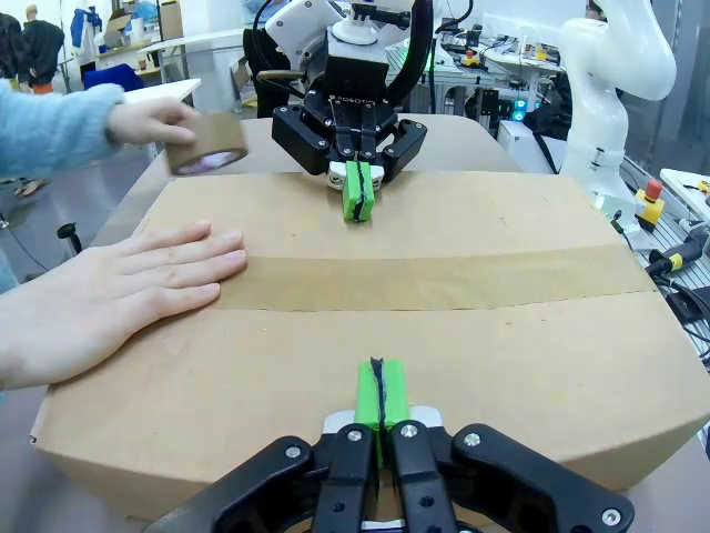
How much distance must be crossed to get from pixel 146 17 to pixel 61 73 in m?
1.421

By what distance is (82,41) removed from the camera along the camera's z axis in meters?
3.323

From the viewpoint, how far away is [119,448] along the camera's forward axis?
0.460 feet

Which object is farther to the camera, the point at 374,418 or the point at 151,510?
the point at 151,510

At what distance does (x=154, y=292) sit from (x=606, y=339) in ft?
0.798

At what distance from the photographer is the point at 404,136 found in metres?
0.301

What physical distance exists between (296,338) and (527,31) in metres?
2.262

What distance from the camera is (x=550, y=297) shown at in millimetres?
212

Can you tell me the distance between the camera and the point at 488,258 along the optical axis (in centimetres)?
23.9

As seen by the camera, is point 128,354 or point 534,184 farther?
point 534,184

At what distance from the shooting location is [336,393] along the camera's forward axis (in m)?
0.169

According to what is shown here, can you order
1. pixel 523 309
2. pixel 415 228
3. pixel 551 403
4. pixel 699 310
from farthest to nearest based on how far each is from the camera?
pixel 699 310 → pixel 415 228 → pixel 523 309 → pixel 551 403

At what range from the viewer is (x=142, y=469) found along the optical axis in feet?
0.438

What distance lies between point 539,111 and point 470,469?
88.03 inches

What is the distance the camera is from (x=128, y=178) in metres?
2.629

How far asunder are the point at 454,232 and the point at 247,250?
13.5 cm

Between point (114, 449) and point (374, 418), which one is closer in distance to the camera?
point (374, 418)

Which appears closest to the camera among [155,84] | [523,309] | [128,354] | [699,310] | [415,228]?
[128,354]

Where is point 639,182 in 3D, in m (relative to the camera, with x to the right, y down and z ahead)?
(2.408, -0.746, 2.731)

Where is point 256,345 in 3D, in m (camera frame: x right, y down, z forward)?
(-0.047, 0.037, 0.191)

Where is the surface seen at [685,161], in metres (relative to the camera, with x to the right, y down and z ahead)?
(2.699, -0.893, 2.384)

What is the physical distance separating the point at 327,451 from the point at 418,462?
0.027 metres

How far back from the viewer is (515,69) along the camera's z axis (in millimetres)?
1897
